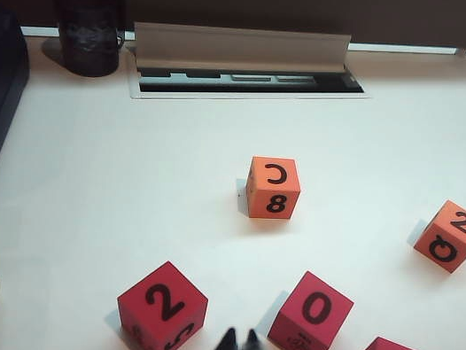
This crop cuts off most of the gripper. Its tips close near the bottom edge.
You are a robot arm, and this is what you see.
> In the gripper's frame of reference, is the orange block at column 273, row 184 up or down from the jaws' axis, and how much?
13.4 centimetres down
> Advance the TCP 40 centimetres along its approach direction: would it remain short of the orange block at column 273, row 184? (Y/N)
N
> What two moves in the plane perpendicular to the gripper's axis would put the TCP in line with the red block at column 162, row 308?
8.5 centimetres to the left, then 16.2 centimetres down
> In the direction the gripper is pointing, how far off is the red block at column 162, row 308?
about 16.6 centimetres
